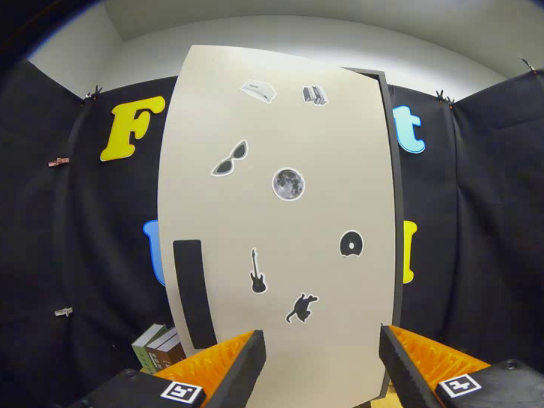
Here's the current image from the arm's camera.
<question>How far off is the point at (415, 245) from whoever took this picture?</question>
<answer>88.5 centimeters or so.</answer>
<question>Which lies at the greater depth: the point at (450, 161) or the point at (481, 230)?</question>
<answer>Looks like the point at (450, 161).</answer>
<question>More than 100 centimeters between the camera and the point at (135, 260)?</question>
<answer>No</answer>
